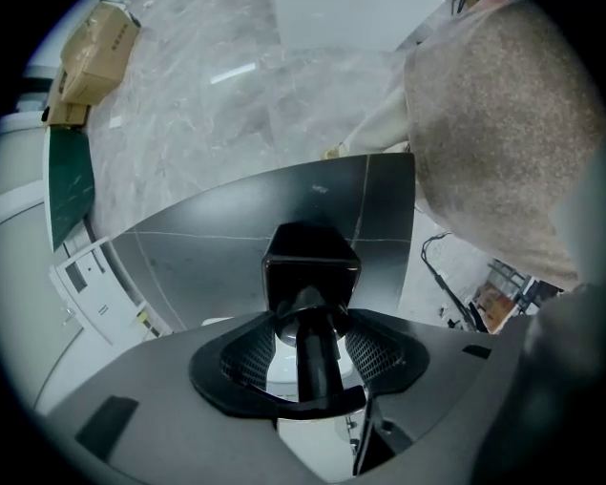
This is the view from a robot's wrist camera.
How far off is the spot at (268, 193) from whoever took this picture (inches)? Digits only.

5.2

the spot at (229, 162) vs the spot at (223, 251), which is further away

spot at (229, 162)

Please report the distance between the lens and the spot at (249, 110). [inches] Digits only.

24.8

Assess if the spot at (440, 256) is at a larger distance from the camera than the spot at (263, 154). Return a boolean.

true

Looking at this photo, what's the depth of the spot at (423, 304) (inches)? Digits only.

45.0

